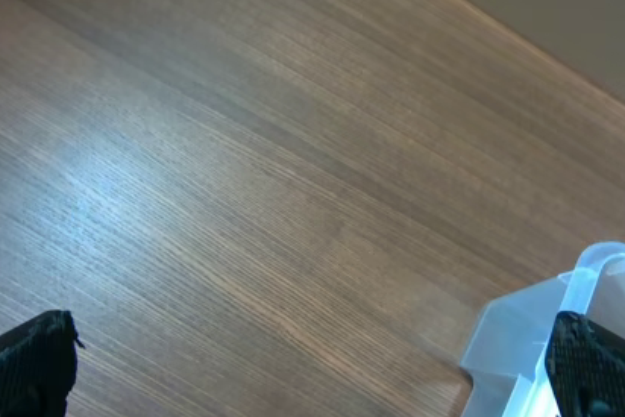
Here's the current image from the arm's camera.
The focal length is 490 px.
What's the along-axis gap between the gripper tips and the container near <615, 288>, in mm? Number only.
171

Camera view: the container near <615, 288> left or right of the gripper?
right

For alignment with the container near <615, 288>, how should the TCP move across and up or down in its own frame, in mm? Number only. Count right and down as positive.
[188, 135]

